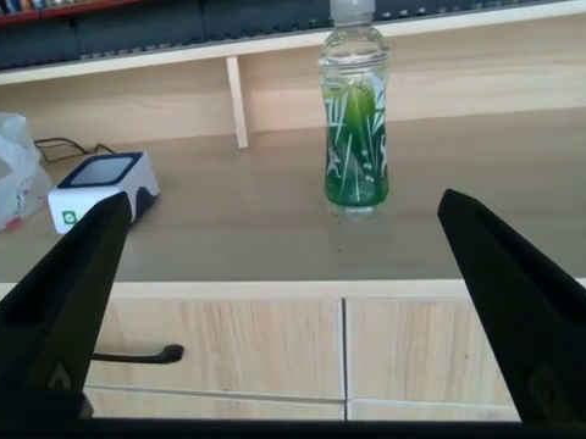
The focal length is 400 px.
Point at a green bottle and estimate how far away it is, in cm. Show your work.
Position in the image: (354, 116)
Opposite edges: (325, 107), (385, 107)
Size in pixels = 385 − 325 = 60 px
True size ≈ 5.8 cm
Depth = focal length × true size / size in pixels = 400 × 5.8 / 60 = 38.7 cm
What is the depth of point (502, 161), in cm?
54.6
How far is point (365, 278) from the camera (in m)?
0.349
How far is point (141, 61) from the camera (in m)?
0.663
